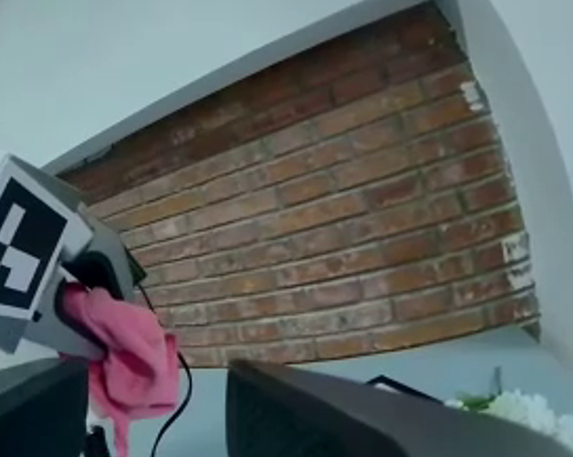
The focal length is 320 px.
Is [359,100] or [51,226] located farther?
[359,100]

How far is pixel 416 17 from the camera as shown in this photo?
2.085ft

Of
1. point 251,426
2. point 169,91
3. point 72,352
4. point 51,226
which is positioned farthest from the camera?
point 169,91

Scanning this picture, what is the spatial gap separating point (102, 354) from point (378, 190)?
605mm

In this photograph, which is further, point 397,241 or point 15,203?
point 397,241

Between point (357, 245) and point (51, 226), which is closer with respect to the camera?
point (51, 226)

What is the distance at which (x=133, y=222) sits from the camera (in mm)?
812

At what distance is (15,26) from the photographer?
28.18 inches

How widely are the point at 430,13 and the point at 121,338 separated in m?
0.816

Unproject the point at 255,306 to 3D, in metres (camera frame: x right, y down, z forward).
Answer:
(-0.066, 0.184, 0.757)

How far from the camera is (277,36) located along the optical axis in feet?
1.869

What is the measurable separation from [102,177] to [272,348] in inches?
26.79

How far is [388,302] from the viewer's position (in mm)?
699

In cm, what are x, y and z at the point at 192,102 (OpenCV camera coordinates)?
(-22.4, -32.5, 74.8)

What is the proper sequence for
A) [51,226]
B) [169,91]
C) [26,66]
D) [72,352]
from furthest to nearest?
1. [26,66]
2. [169,91]
3. [72,352]
4. [51,226]

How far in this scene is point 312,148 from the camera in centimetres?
70.7

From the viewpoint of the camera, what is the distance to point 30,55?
707mm

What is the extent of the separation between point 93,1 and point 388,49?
787 mm

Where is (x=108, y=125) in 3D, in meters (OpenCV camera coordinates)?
(-0.421, -0.256, 0.660)

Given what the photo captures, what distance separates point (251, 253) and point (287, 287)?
11.2 centimetres

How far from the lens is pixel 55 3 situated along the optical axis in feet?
2.203

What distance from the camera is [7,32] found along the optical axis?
726mm

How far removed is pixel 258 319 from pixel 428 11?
0.783 meters
